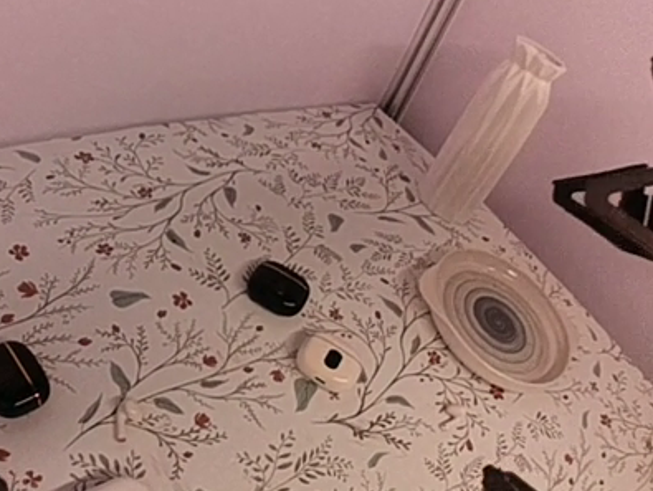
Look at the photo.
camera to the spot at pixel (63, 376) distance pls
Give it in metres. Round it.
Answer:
It's 0.36 metres away.
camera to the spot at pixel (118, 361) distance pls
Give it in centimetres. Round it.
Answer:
The depth is 39 centimetres.
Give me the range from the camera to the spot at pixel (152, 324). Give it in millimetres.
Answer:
About 424 millimetres.
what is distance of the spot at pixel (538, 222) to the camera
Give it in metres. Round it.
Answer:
It's roughly 0.79 metres from the lens.
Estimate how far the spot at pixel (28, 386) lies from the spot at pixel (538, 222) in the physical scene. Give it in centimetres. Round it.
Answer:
Estimated: 70 centimetres.
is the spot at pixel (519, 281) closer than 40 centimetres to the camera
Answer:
No
